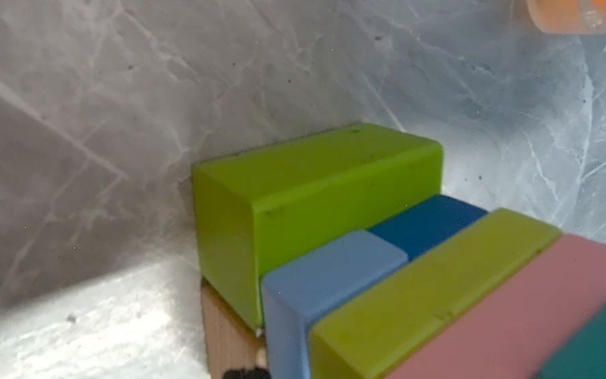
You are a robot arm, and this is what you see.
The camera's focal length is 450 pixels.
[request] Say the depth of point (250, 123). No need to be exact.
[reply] Looks like 12 cm.
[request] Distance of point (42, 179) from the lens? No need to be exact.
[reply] Point (42, 179) sits about 9 cm away.
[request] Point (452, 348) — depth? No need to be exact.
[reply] About 8 cm from the camera.
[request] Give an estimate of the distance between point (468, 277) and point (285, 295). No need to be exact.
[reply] Straight line: 4 cm.
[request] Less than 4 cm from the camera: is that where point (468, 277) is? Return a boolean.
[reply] false
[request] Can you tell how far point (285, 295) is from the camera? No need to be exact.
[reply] 9 cm or so.
